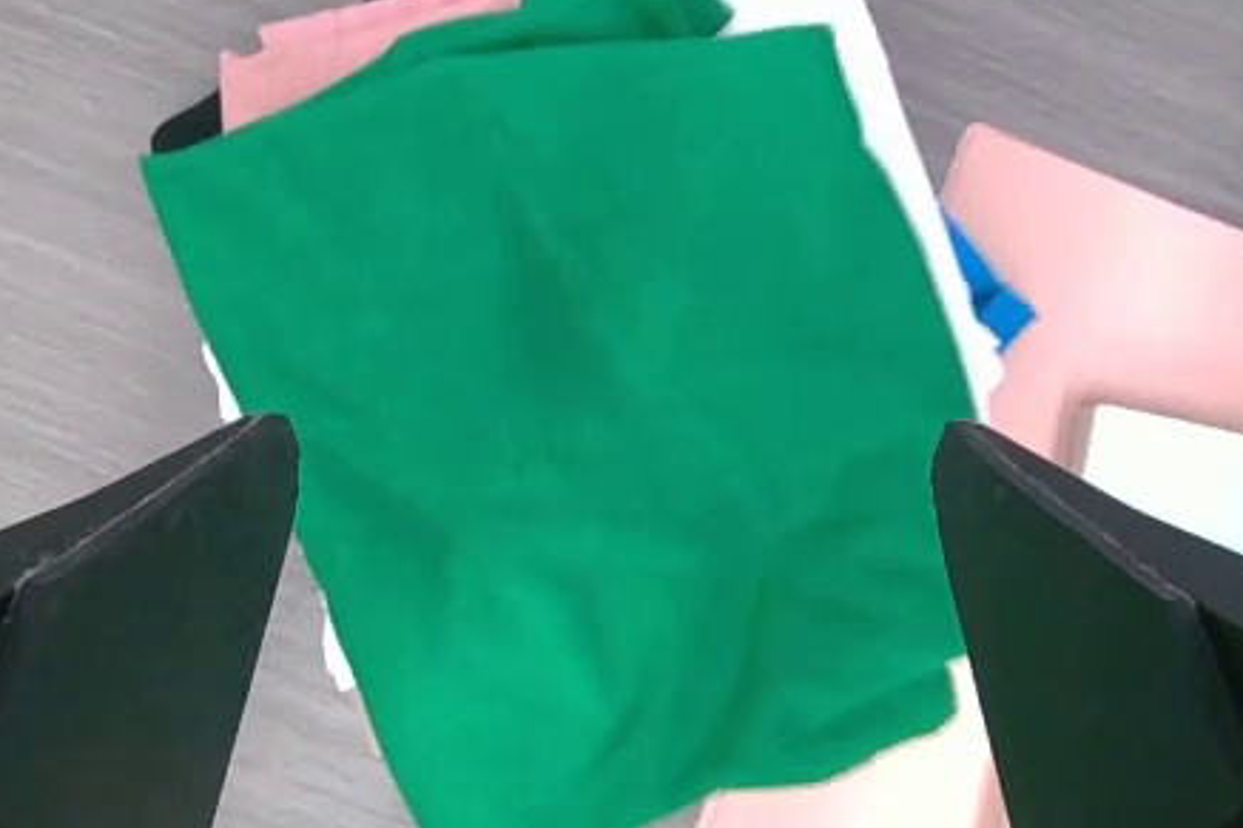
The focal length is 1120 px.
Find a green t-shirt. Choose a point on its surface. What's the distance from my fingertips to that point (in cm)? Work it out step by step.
Where the fingertips would meet: at (609, 438), depth ≈ 14.9 cm
Green t-shirt: at (573, 283), depth ≈ 31.0 cm
Forward = object depth - fingertip depth = 31.0 - 14.9 = 16.1 cm
Right of the fingertips ≈ -1.3 cm
Down from the fingertips ≈ -2.4 cm
Distance = sqrt(forward^2 + right^2 + down^2) = sqrt(16.1^2 + (-1.3)^2 + (-2.4)^2) = 16.3 cm
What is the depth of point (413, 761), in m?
0.317
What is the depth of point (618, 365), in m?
0.314
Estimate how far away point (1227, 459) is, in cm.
39.9
